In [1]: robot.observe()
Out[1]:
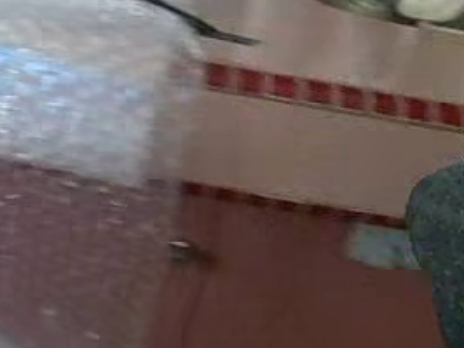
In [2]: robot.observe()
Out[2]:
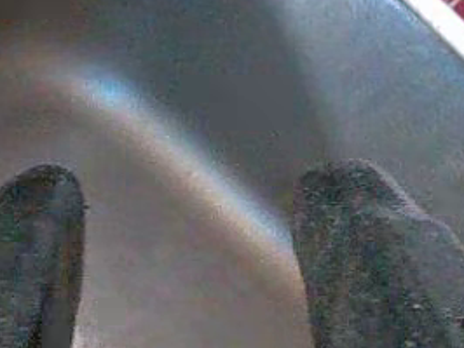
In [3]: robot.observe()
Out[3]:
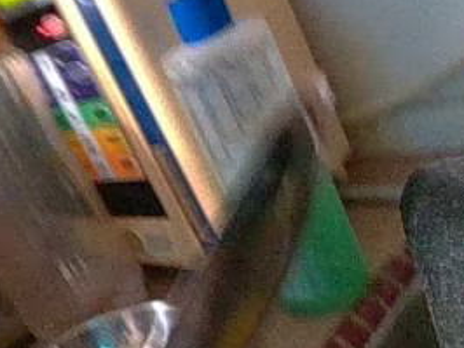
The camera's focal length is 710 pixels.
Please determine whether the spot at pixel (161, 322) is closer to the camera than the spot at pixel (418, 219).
No
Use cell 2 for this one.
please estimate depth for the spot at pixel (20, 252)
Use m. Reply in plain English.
Relative to the camera, the spot at pixel (20, 252) sits at a depth of 0.069 metres.
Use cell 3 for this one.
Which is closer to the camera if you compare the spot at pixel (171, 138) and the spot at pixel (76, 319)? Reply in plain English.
Looking at the spot at pixel (171, 138) and the spot at pixel (76, 319), what sits nearer the lens is the spot at pixel (171, 138).
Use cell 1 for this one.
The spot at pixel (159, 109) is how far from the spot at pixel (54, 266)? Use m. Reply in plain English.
The 3D distance between the spot at pixel (54, 266) and the spot at pixel (159, 109) comes to 0.118 metres.
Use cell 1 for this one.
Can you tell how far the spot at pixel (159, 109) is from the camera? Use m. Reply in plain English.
The spot at pixel (159, 109) lies at roughly 0.370 metres from the camera.
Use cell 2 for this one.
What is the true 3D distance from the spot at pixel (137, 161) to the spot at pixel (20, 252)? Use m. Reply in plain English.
A straight line from the spot at pixel (137, 161) to the spot at pixel (20, 252) would be 0.292 metres long.
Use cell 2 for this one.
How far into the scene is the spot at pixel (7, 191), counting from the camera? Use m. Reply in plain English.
The estimated depth of the spot at pixel (7, 191) from the camera is 0.083 metres.
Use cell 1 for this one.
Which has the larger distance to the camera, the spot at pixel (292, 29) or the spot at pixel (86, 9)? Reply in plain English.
Comparing how far the spot at pixel (292, 29) and the spot at pixel (86, 9) are from the camera, the farther is the spot at pixel (292, 29).
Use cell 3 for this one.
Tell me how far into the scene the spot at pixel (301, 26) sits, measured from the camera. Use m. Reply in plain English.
The spot at pixel (301, 26) appears at a camera distance of 0.543 metres.
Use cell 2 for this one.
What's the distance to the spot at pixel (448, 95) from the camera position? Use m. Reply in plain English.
The spot at pixel (448, 95) sits 0.292 metres from the camera.
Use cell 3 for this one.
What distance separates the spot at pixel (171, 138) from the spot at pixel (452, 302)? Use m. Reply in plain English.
A string stretched from the spot at pixel (171, 138) to the spot at pixel (452, 302) would measure 0.331 metres.
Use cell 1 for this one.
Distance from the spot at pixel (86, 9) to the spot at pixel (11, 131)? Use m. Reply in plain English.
distance from the spot at pixel (11, 131) to the spot at pixel (86, 9) is roughly 0.086 metres
